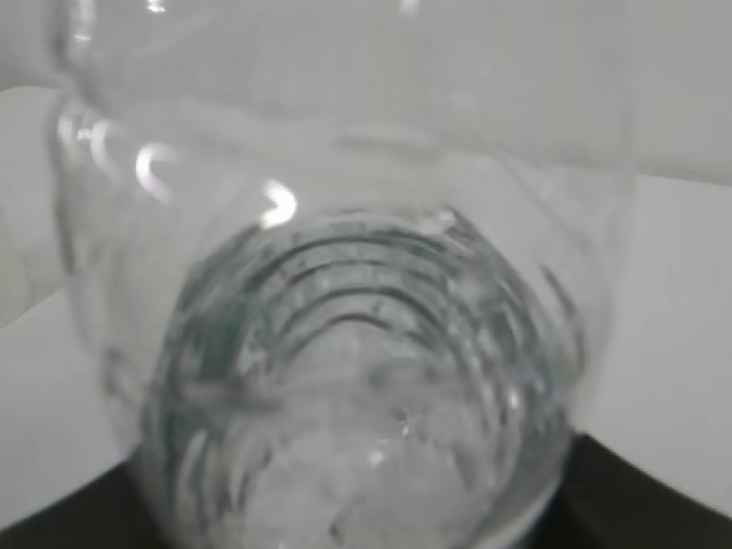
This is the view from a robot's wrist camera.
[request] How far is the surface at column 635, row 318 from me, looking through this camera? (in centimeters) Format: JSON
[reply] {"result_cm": 29.3}
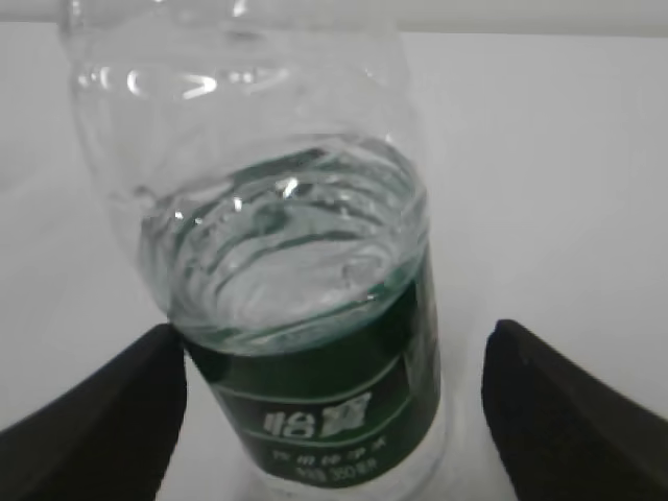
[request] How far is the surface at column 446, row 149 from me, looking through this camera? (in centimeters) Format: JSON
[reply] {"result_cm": 26.3}
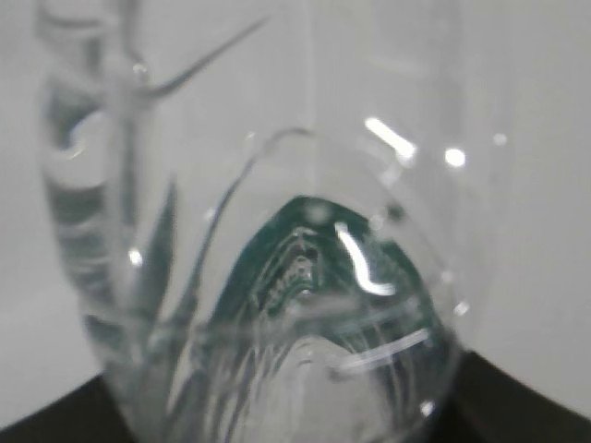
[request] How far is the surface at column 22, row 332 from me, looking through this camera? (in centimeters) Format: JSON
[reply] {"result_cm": 24.3}
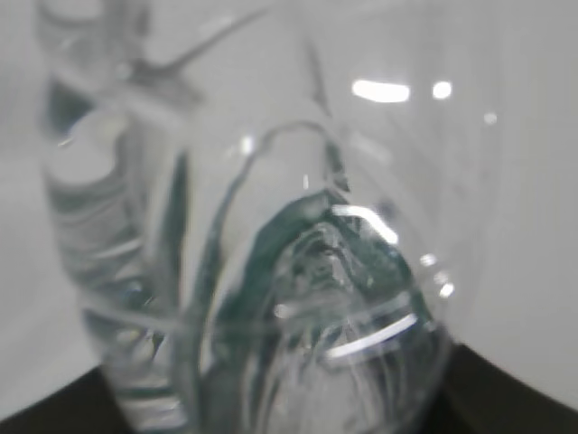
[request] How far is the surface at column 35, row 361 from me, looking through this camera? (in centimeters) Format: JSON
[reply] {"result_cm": 22.5}
